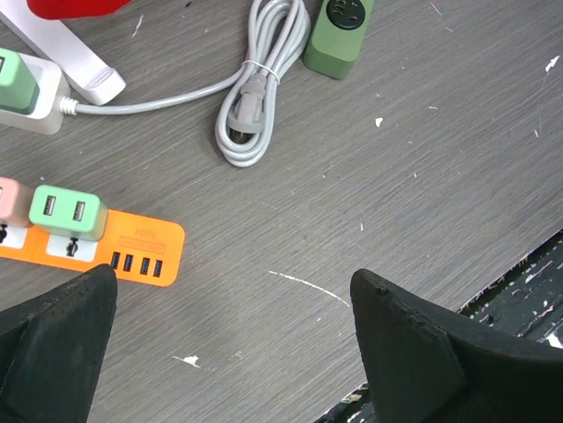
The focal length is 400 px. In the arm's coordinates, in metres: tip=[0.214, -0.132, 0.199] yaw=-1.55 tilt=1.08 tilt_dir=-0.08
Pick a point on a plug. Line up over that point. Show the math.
Plug: pixel (68, 212)
Going straight down, the gripper lands at: (193, 292)
Offset right in the image ≈ -0.084 m
Offset up in the image ≈ 0.045 m
Image right, in the arm's axes = (cos(yaw), sin(yaw)) = (cos(-1.55), sin(-1.55)) = (0.021, -1.000)
Image up, in the arm's axes = (-sin(yaw), cos(yaw)) = (1.000, 0.021)
Move = offset right × image right + offset up × image up = -0.084 × (0.021, -1.000) + 0.045 × (1.000, 0.021) = (0.043, 0.085) m
Goal = tip + move = (0.214, -0.132) + (0.043, 0.085) = (0.257, -0.047) m
Length of the move = √(0.043² + 0.085²) = 0.095 m
Lined up to begin with (within 0.02 m)? 0.095 ≥ 0.02, so no
